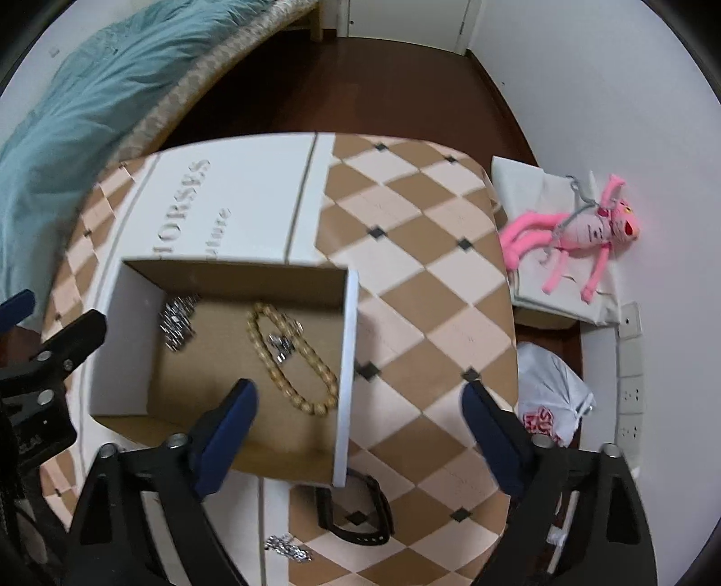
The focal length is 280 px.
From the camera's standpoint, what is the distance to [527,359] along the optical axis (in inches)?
22.39

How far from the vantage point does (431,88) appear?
1.060m

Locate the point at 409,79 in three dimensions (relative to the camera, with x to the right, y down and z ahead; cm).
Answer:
(27.1, -119.4, 107.8)

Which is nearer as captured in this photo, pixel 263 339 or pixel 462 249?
pixel 263 339

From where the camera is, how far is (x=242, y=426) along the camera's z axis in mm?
89

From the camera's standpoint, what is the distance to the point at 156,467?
2.02 inches

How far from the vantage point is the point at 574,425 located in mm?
423

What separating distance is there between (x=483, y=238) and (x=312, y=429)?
230 mm

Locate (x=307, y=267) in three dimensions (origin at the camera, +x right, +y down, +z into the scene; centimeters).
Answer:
(-2.9, -2.2, 15.5)

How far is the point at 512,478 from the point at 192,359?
0.228 m

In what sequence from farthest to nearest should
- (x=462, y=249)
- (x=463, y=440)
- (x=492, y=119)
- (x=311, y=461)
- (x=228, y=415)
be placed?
1. (x=492, y=119)
2. (x=462, y=249)
3. (x=463, y=440)
4. (x=311, y=461)
5. (x=228, y=415)

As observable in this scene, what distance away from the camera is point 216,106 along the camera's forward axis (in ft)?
3.073

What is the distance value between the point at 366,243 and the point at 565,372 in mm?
568

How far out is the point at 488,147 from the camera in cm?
93.5

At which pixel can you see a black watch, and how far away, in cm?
(360, 514), 17.1 cm

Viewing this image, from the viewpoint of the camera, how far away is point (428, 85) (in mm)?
1069

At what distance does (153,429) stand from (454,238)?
30.0 cm

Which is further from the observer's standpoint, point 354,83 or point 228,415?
point 354,83
